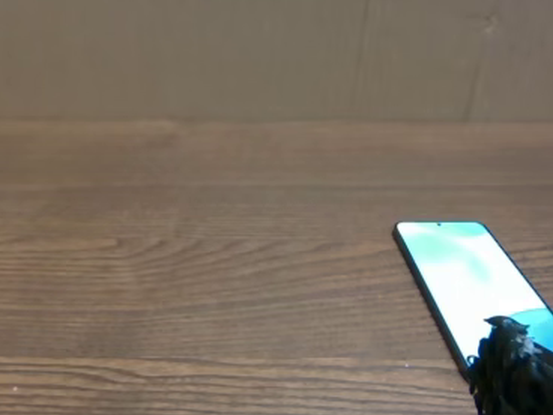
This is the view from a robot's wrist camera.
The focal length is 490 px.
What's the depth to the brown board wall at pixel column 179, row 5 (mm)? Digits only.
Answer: 535
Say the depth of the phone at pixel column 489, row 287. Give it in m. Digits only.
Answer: 0.363
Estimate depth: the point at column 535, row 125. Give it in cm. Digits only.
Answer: 63.6
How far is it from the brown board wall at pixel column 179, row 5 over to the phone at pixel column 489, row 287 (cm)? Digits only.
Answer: 42.0
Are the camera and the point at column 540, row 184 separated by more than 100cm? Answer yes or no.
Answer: no
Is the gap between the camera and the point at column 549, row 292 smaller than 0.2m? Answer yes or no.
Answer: no
